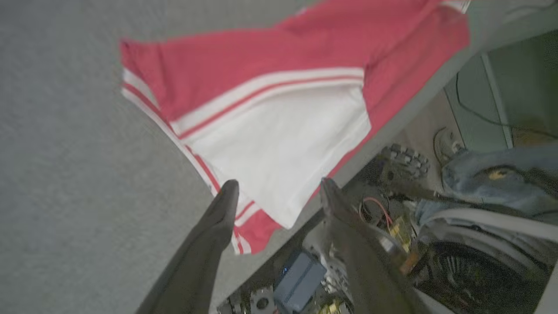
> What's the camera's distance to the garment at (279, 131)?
~0.18m
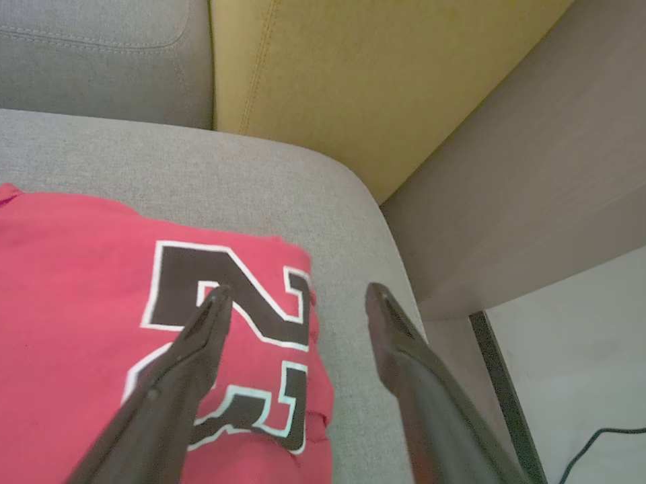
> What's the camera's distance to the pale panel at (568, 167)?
~0.38m
